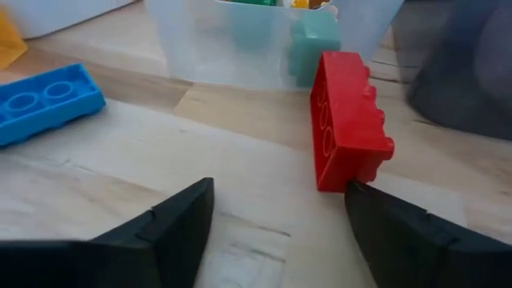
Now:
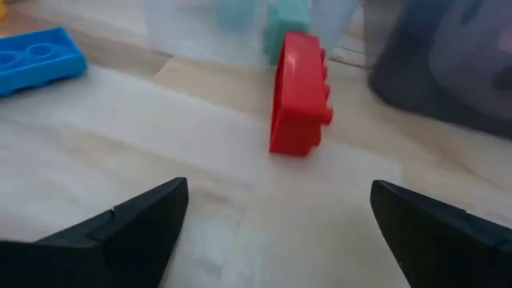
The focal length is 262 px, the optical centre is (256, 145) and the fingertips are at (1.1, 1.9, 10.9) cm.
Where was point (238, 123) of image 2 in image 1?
[272, 156]
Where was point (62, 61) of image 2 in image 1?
[81, 99]
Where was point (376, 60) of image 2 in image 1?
[416, 74]
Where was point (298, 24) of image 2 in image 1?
[330, 43]
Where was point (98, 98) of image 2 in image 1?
[119, 136]
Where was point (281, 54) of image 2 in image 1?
[317, 77]
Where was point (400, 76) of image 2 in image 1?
[446, 92]
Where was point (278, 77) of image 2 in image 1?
[315, 103]
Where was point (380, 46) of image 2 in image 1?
[419, 57]
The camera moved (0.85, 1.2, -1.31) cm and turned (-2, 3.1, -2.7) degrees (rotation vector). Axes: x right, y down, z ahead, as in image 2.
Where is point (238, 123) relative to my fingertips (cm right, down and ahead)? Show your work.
In image 1: (272, 156)
Lens distortion: small
Without the rotation = (272, 156) rotated by (2, -3.1, 2.7) degrees = (257, 147)
Parallax in y = 147 − 123 = 24 px
Pixels from centre = 147 − 145 = 2 px
Depth = (focal length × move down − pixels from centre × move ahead) / parallax = (262 × 1.2 − 2 × (-1.31)) / 24 = (314.4 − (-2.62)) / 24 = 317.02 / 24 = 13.2 cm
Right of the camera = (x − centre x) × depth / focal length = (238 − 256) × 13.2 / 262 = -0.9 cm
Down from the camera = (y − centre y) × depth / focal length = (123 − 145) × 13.2 / 262 = -1.1 cm
Offset = (right, down, depth) − fingertips = (-0.9, -1.1, 13.2) − (1.1, 1.9, 10.9) = (-2.0, -3.0, 2.3) cm
Would closing now pinch that exact spot? no
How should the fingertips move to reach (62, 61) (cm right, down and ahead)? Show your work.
In image 1: (81, 99)
Lens distortion: small
Without the rotation = (81, 99) rotated by (2, -3.1, 2.7) degrees = (61, 79)
Parallax in y = 79 − 61 = 18 px
Pixels from centre = 79 − 145 = -66 px
Depth = (focal length × move down − pixels from centre × move ahead) / parallax = (262 × 1.2 − (-66) × (-1.31)) / 18 = (314.4 − 86.46) / 18 = 227.94 / 18 = 12.7 cm
Right of the camera ≈ -9.6 cm
Down from the camera ≈ -4.1 cm
Offset = (right, down, depth) − fingertips = (-9.6, -4.1, 12.7) − (1.1, 1.9, 10.9) = (-10.7, -6.0, 1.8) cm
Would closing now pinch that exact spot? no
